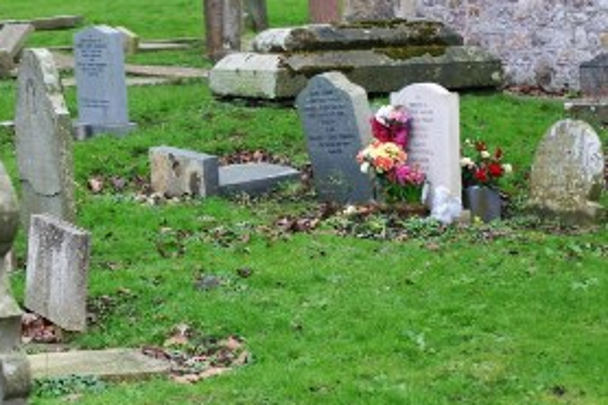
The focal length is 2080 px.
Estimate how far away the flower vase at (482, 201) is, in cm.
1467.2
